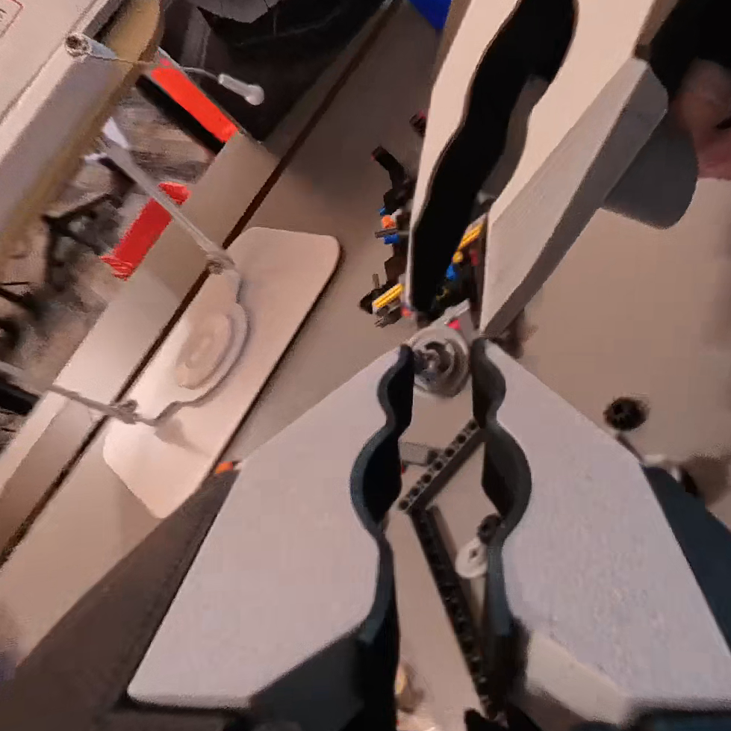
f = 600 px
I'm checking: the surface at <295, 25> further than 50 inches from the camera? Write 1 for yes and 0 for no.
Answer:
0
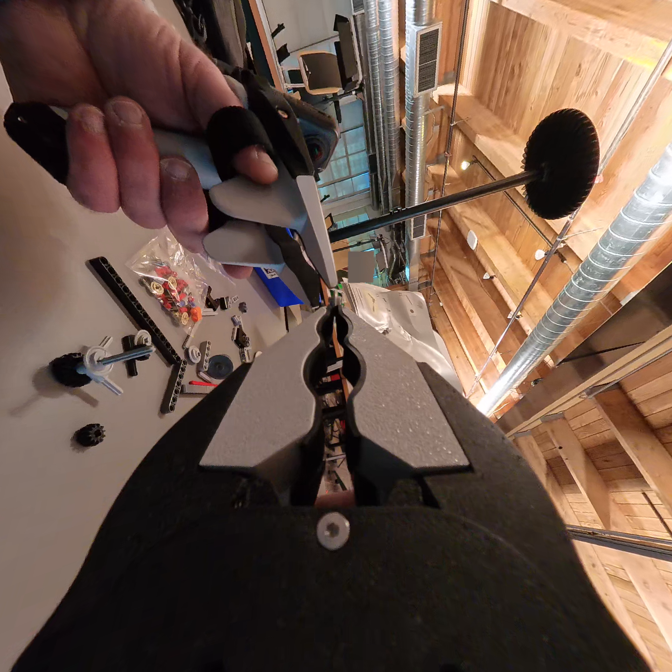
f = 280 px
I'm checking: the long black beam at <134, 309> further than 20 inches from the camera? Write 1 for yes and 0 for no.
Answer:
0
